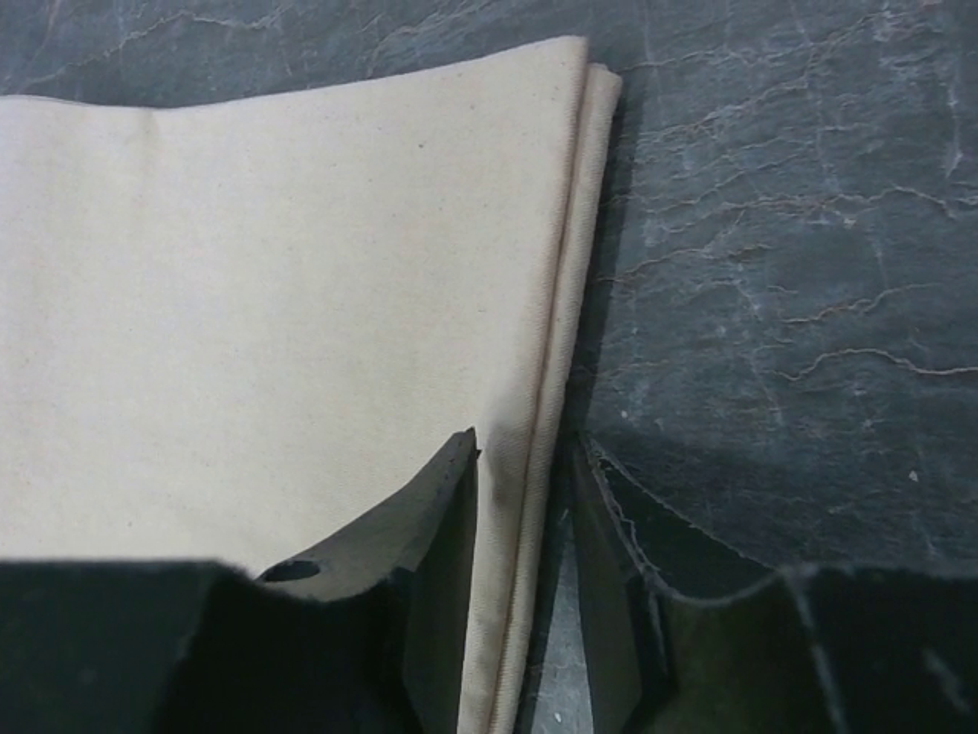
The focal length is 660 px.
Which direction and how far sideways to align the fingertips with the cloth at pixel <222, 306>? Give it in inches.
3.9 inches to the left or so.
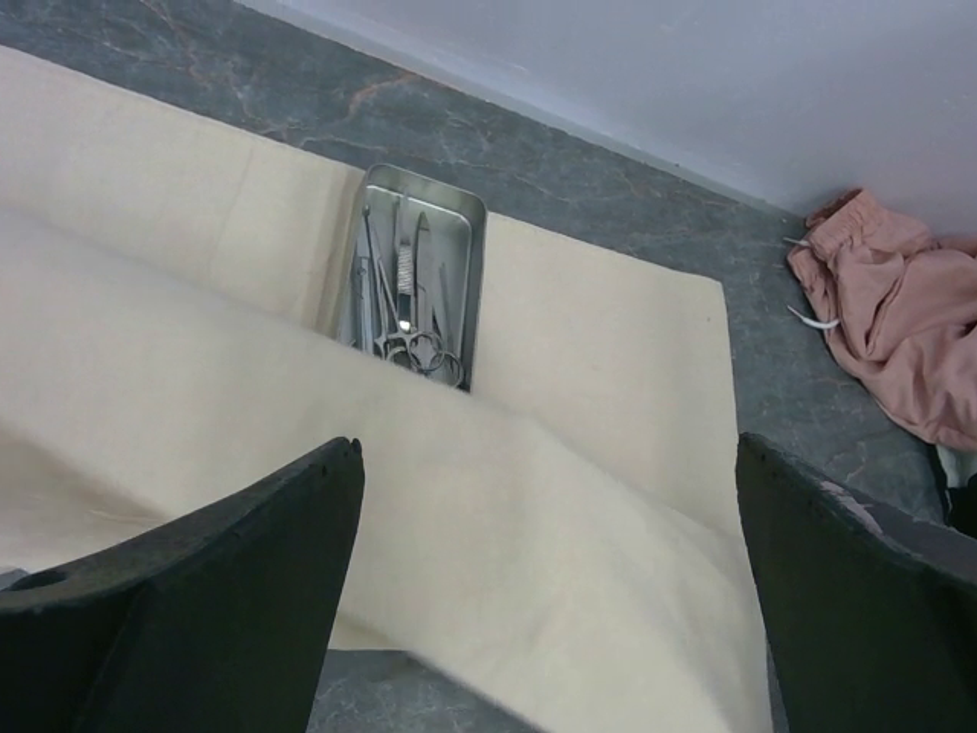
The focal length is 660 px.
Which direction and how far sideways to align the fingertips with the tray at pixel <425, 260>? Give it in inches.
3.5 inches to the left or so.
